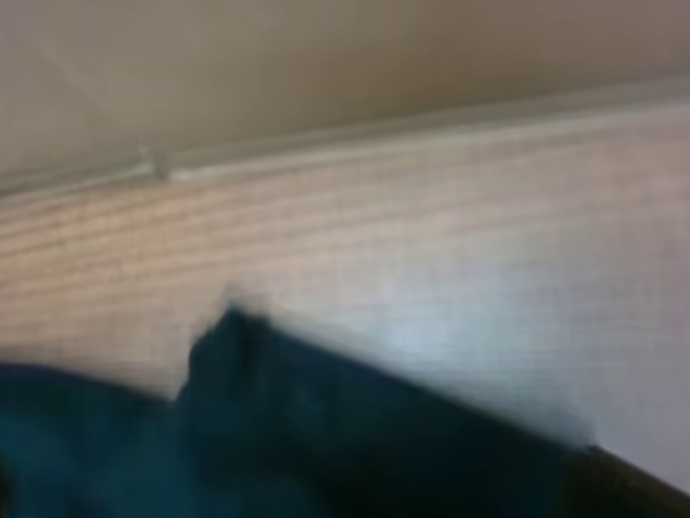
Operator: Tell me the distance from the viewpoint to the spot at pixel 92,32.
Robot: 20.2 centimetres
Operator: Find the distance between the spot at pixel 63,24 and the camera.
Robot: 19.6 centimetres
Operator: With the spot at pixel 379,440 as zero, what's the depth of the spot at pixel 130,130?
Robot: 3.5 centimetres
